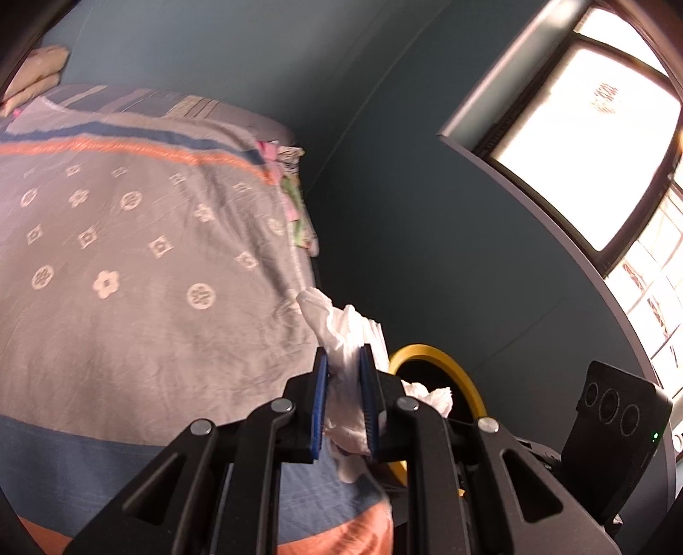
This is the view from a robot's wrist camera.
The spot at (473, 99) has a depth from the camera of 65cm.
Measured in 3D, the distance from the spot at (473, 99) to the spot at (382, 360) is 99cm.
Of the two, the spot at (382, 360) and the spot at (145, 380), the farther is the spot at (145, 380).
